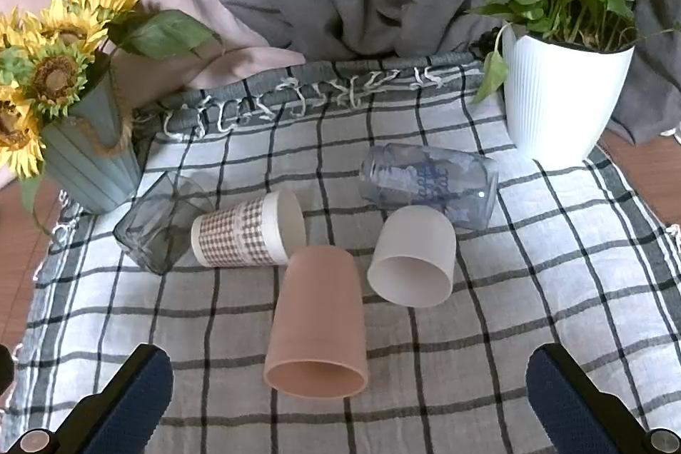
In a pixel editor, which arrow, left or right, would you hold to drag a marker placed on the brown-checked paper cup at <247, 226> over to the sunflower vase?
left

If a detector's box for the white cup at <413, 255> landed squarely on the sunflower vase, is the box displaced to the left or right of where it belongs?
left

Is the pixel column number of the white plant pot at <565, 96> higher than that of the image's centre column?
yes

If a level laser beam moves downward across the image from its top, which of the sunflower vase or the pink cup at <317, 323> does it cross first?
the sunflower vase

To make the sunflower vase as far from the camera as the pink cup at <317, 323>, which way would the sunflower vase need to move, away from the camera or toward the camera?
toward the camera

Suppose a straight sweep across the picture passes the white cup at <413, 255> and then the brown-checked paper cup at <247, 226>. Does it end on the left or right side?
left

